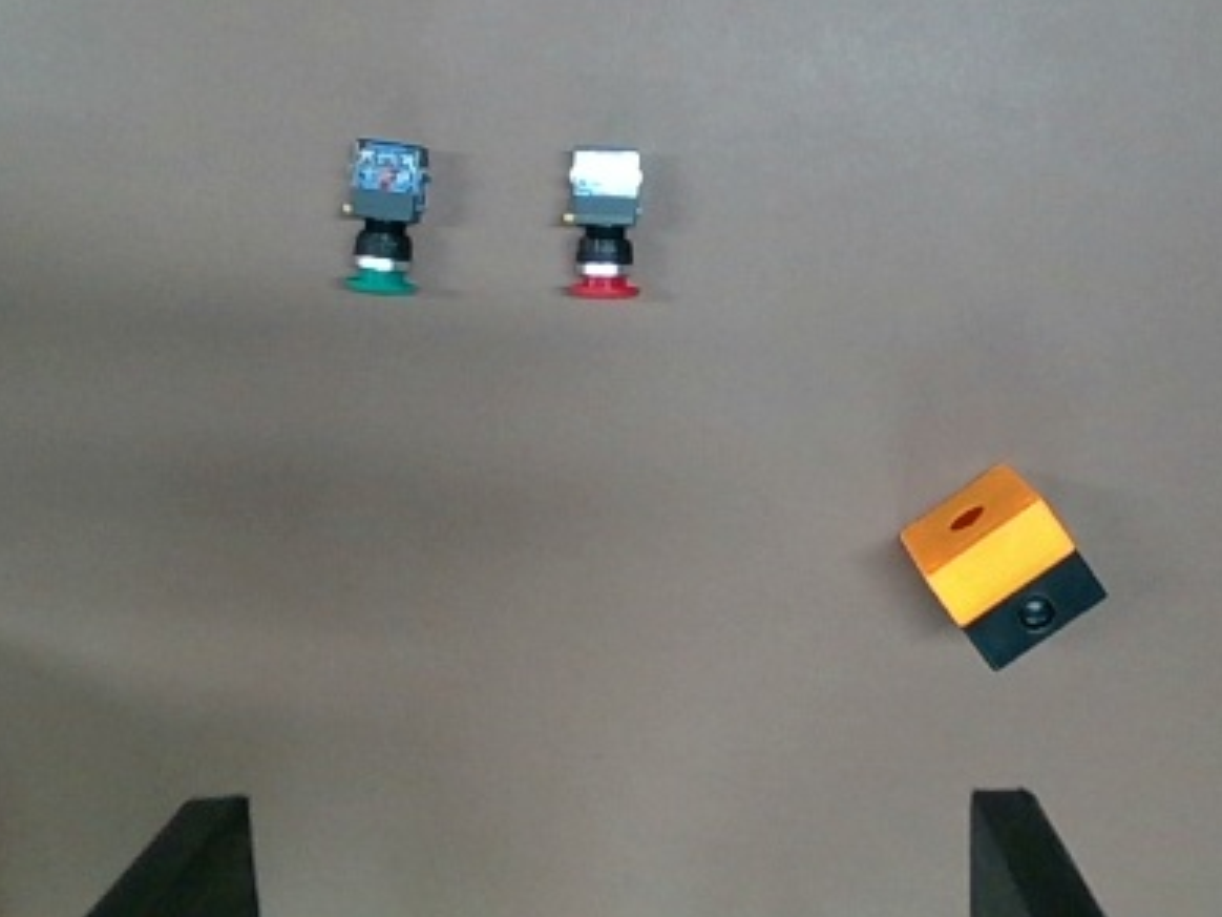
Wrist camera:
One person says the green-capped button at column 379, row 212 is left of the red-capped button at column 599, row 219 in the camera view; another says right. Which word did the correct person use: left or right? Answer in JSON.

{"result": "left"}

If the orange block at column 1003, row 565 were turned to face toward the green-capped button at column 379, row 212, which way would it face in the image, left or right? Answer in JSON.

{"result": "left"}

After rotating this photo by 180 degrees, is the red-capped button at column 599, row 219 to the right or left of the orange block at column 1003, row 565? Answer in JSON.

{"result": "right"}

